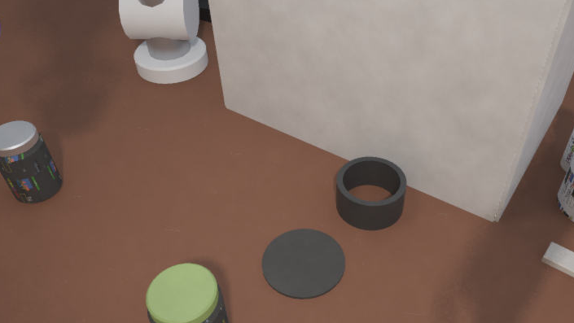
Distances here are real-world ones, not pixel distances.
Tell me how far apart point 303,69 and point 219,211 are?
0.750 feet

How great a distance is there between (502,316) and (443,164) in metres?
0.20

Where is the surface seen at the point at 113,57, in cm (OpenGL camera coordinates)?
(-33.6, 20.2, -104.2)

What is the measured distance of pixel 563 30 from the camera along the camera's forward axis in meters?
0.51

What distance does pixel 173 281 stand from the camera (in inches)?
19.93

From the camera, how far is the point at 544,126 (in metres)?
0.75

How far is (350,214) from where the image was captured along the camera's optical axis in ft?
2.26

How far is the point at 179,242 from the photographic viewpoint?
0.70m

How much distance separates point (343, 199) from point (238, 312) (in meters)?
0.19

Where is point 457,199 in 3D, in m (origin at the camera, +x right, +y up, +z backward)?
(0.231, -0.052, -0.709)

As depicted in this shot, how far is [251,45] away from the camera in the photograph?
776 mm

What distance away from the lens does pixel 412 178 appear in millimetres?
737

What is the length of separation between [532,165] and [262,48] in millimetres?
433

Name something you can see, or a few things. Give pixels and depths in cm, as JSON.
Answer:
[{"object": "jar", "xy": [24, 161], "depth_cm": 70.8}, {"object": "coaster", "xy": [303, 264], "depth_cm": 65.7}]

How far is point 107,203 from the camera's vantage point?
75.5 centimetres
